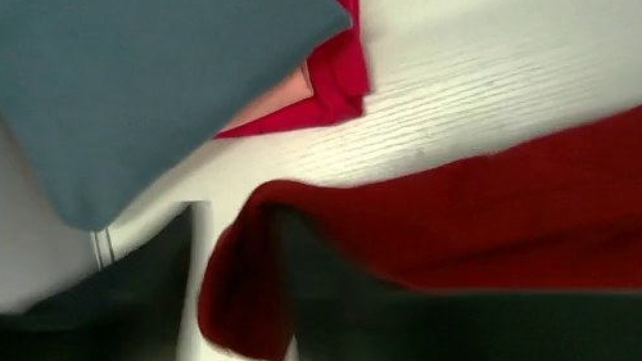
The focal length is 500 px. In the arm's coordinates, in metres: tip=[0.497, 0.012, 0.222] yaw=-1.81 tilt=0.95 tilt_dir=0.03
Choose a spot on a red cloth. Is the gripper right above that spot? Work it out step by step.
Red cloth: pixel (566, 211)
Going straight down, the gripper lands at: (358, 186)
Error right in the image ≈ 0.119 m
Error up in the image ≈ -0.011 m
Image right, in the arm's axes = (cos(yaw), sin(yaw)) = (cos(-1.81), sin(-1.81)) = (-0.237, -0.972)
Image up, in the arm's axes = (-sin(yaw), cos(yaw)) = (0.972, -0.237)
Move = error right * image right + error up * image up = 0.119 * (-0.237, -0.972) + (-0.011) * (0.972, -0.237) = (-0.039, -0.113) m
New position = tip + move = (0.497, 0.012) + (-0.039, -0.113) = (0.458, -0.101) m
Distance to move = sqrt((-0.039)^2 + (-0.113)^2) = 0.120 m
Lined up (within 0.02 m)? 0.120 >= 0.02, so no
